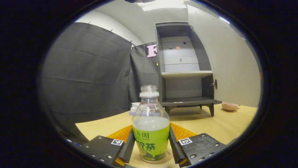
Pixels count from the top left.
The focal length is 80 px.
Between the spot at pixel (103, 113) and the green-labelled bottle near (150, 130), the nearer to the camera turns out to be the green-labelled bottle near (150, 130).
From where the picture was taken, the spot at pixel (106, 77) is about 91.7 cm away.
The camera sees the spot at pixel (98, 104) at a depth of 75.3 cm.
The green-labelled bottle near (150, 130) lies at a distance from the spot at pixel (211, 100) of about 46.5 cm.
